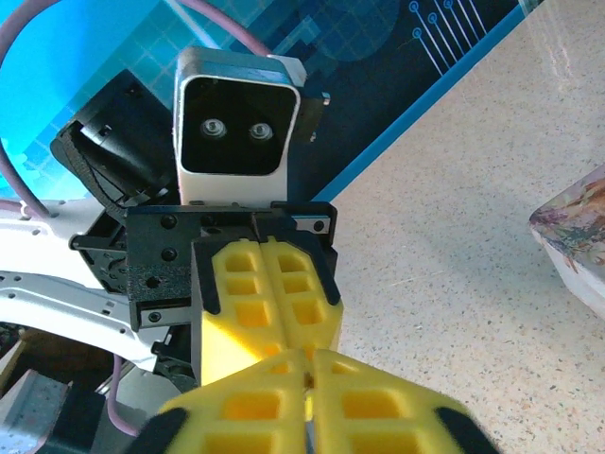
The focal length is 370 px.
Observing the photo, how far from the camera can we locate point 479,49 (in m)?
0.680

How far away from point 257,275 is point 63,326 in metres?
0.344

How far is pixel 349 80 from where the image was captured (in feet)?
2.223

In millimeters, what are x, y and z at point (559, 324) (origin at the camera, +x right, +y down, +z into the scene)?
(207, 76, 297)

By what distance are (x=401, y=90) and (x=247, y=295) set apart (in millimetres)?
686

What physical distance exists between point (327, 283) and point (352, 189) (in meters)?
0.524

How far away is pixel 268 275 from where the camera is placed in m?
0.137

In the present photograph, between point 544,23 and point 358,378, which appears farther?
point 544,23

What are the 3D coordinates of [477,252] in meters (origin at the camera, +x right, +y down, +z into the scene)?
(0.186, 0.023, 0.394)

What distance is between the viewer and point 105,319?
1.237 ft

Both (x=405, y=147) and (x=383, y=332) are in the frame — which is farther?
(x=405, y=147)

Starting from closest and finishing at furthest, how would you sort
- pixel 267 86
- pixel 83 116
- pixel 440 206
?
pixel 267 86 → pixel 83 116 → pixel 440 206

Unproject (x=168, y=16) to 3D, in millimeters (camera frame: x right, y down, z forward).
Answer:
(-206, -326, 558)

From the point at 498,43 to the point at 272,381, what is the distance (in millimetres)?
762

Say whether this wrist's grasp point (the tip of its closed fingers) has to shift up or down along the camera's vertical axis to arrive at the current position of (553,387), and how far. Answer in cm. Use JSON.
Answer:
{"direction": "down", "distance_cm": 8.2}

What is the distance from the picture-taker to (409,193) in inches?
21.10

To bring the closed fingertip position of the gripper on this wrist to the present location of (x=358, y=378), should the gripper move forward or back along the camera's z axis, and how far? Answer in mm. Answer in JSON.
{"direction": "back", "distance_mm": 19}

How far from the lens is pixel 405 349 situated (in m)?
0.378

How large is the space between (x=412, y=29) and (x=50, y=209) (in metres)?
0.651

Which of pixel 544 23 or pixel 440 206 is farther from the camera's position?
pixel 544 23

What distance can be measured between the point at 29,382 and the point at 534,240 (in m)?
0.827

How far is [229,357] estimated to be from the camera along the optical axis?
0.114 metres

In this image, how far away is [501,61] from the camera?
0.593m

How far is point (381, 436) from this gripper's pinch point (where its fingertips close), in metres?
0.036

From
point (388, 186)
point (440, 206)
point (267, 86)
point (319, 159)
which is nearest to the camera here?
point (267, 86)

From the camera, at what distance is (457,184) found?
0.481m

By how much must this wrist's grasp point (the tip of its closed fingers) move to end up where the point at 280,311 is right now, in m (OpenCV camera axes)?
(-0.009, -0.007, 0.033)
